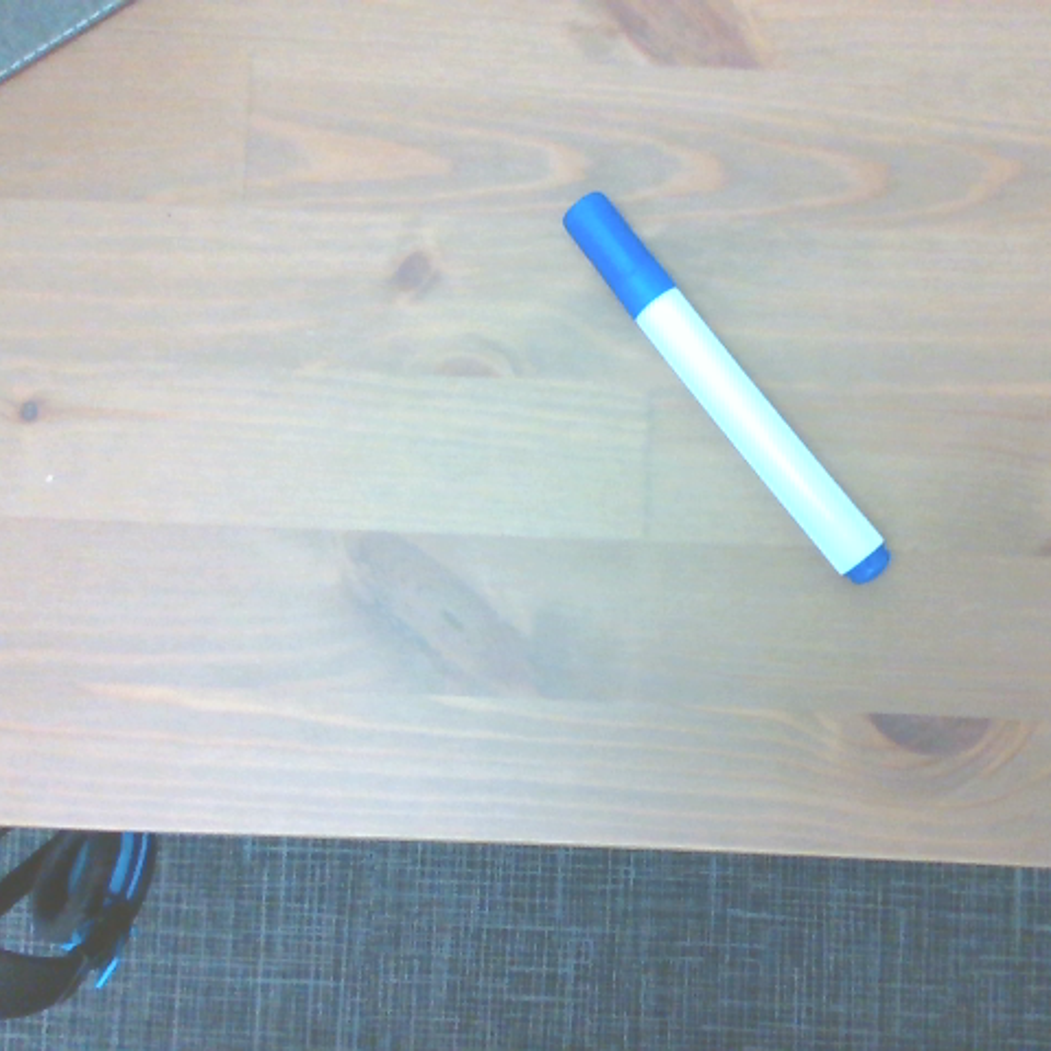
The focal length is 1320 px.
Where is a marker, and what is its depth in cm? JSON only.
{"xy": [723, 388], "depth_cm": 36.8}
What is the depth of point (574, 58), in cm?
38.7
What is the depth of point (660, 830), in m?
0.379
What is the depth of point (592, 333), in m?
0.384
